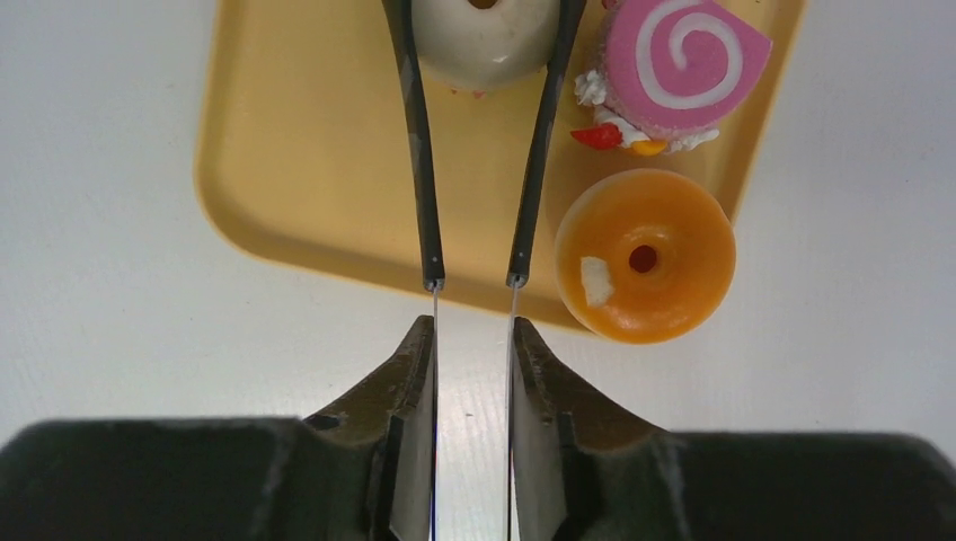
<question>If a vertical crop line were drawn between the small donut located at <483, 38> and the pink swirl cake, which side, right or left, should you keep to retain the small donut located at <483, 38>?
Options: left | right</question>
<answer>left</answer>
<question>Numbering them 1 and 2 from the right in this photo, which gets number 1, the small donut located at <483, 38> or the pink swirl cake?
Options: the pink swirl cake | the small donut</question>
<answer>the pink swirl cake</answer>
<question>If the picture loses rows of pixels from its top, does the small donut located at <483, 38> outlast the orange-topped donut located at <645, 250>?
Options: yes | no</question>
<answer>no</answer>
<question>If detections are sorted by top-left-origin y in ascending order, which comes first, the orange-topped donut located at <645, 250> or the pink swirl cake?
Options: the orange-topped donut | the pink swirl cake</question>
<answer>the pink swirl cake</answer>
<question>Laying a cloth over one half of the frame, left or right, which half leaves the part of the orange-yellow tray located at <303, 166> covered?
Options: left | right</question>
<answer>left</answer>
